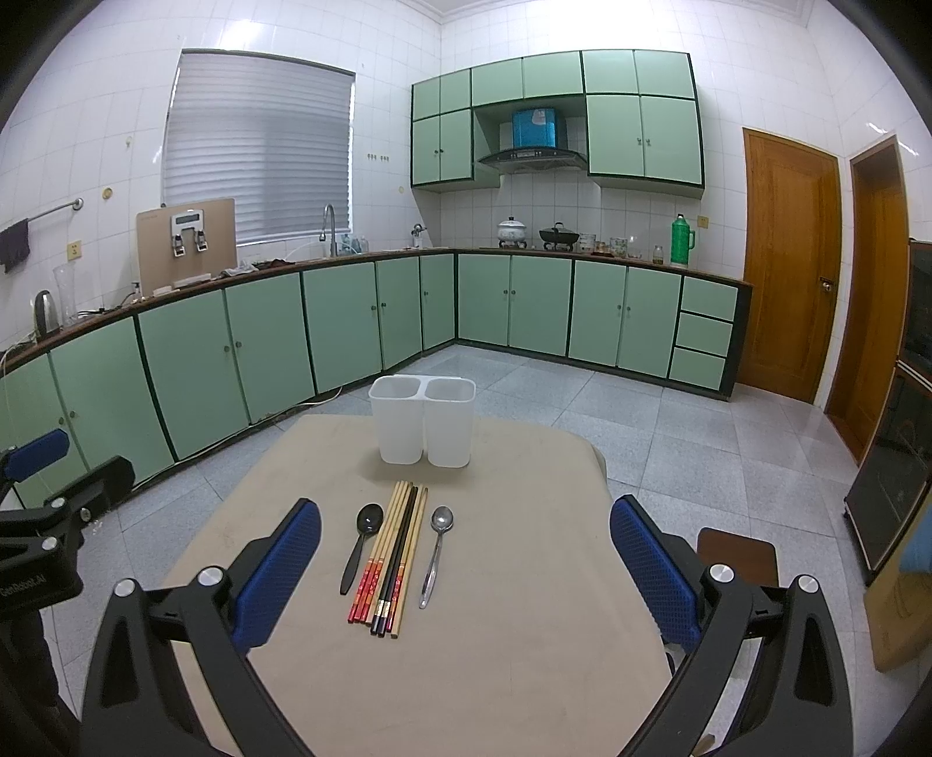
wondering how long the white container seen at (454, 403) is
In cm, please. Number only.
13.2

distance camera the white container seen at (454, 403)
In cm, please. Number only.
47.0

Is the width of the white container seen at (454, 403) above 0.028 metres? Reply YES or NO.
YES

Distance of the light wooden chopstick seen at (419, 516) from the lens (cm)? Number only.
43.1

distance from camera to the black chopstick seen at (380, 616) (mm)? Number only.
293

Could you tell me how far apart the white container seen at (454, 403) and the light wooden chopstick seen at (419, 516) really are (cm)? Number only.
15.4

